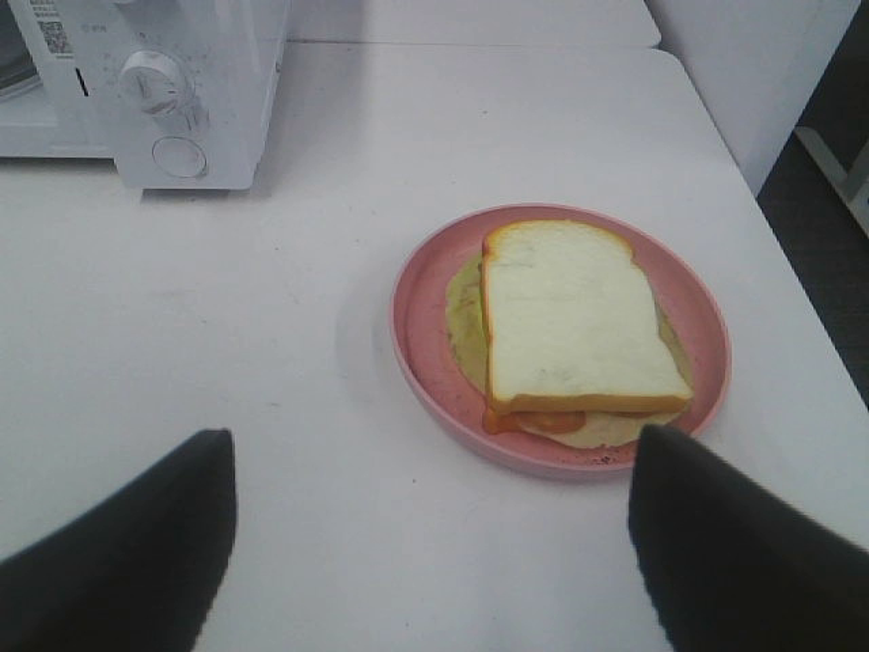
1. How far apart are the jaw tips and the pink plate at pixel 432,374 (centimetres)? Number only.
30.7
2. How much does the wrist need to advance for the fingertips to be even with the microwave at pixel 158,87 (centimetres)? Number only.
34.3
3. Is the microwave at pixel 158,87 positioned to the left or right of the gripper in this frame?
left
